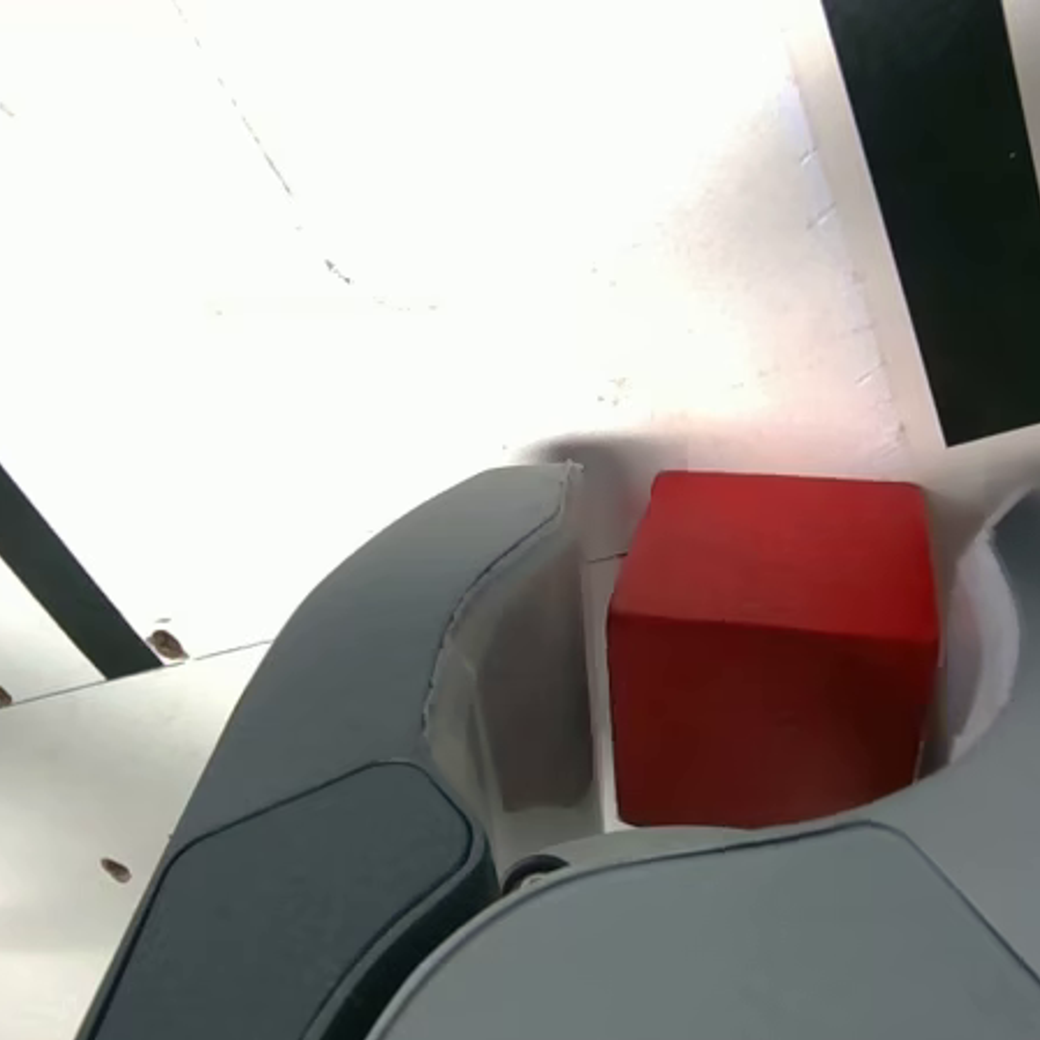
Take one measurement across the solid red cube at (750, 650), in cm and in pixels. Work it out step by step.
Actual span ≈ 4.0 cm
Edge pixels: (607, 647), (936, 654)
Span in the image = √((936 − 607)² + (654 − 647)²) = 329 px
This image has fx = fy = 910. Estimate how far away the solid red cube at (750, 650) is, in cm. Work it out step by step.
Depth = focal length × actual span ÷ span in the image = 910 × 4.0 ÷ 329 = 11.1 cm
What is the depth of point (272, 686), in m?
0.086
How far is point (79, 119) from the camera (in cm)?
13.7
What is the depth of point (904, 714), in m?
0.110
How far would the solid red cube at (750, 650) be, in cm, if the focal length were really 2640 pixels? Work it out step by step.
Depth = focal length × actual span ÷ span in the image = 2640 × 4.0 ÷ 329 = 32.1 cm
